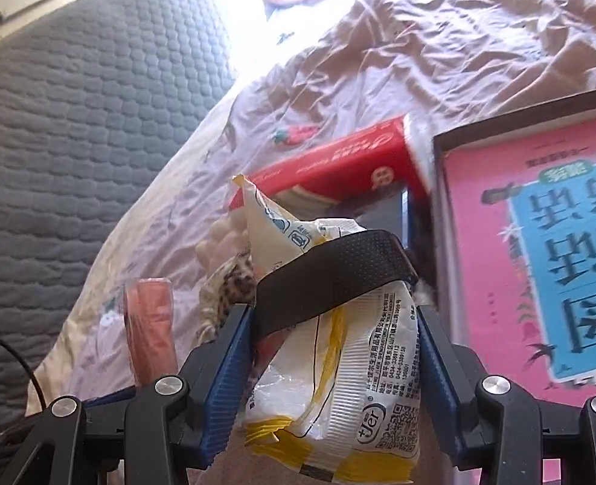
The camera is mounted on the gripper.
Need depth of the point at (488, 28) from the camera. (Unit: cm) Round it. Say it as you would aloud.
forty-nine centimetres
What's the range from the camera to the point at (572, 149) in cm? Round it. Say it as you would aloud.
twenty-five centimetres
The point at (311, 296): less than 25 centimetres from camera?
yes
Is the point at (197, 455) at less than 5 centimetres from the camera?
no
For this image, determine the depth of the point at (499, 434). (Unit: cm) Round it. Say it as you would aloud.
six centimetres
